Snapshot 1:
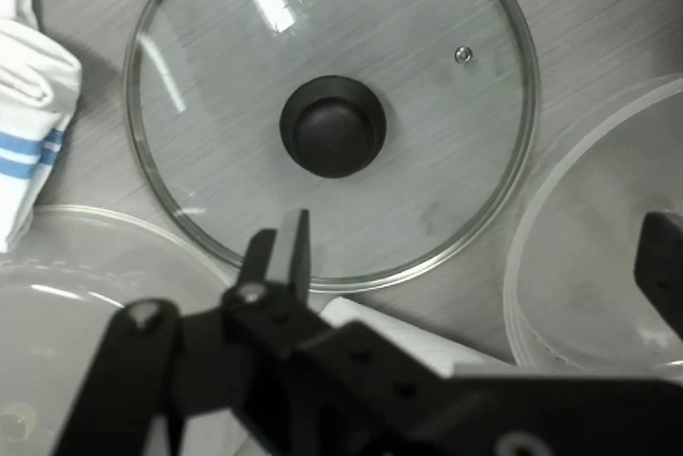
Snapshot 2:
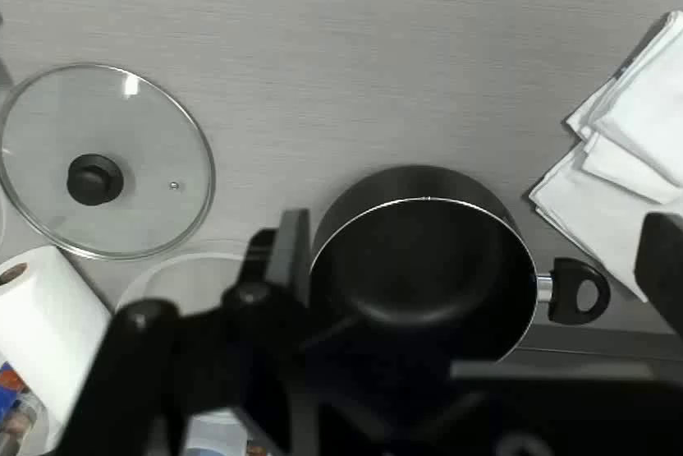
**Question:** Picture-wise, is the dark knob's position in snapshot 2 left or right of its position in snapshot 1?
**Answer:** left

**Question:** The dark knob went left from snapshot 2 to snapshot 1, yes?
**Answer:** no

